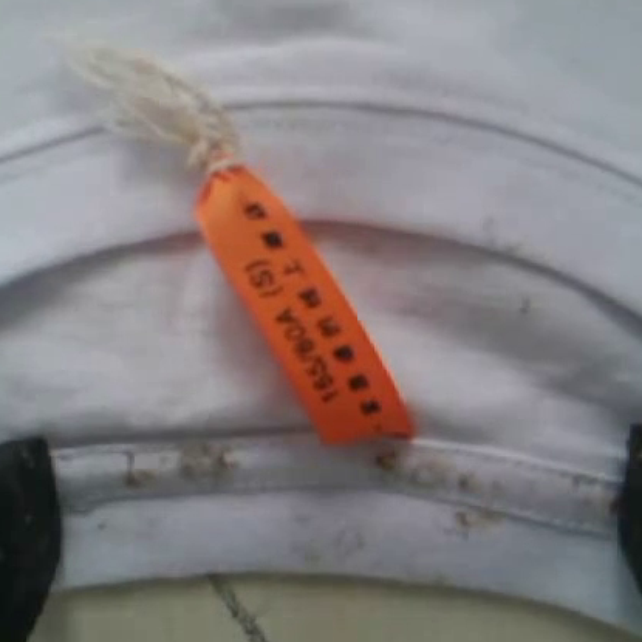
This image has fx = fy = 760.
How far are the pincers' tips from the collar located at (x=348, y=481), in centimeters? Digits only.
0.3
